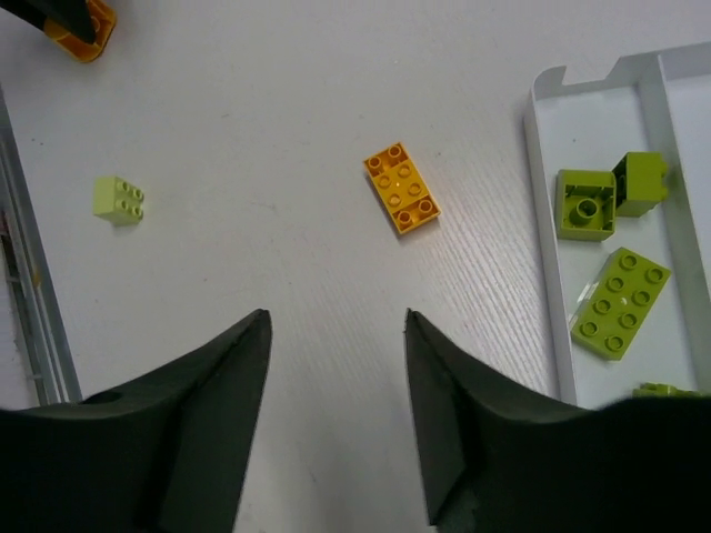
Operator: Along the viewing direction, how far away is the white tray near (x=540, y=222)? Give it in cm. Tell me briefly.
Robot: The white tray near (x=540, y=222) sits about 29.4 cm away.
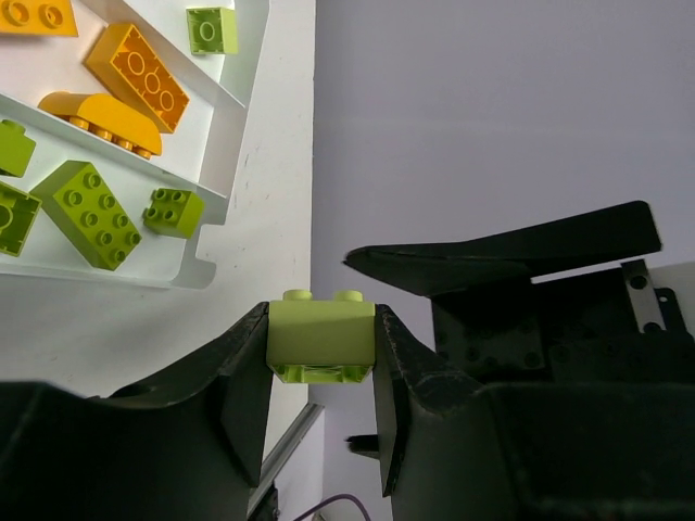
Operator: Along the viewing direction, how far away is the white tray near (x=163, y=279)? Give it in cm. Tell me briefly.
Robot: The white tray near (x=163, y=279) sits about 34.7 cm away.
